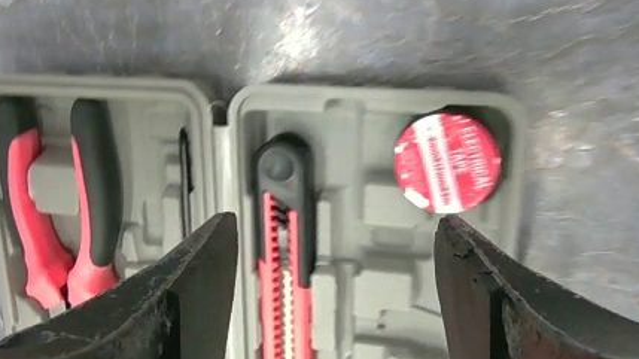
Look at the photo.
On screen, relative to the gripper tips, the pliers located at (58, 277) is lower.
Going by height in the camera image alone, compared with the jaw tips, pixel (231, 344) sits lower.
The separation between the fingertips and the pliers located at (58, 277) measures 20.4 centimetres.
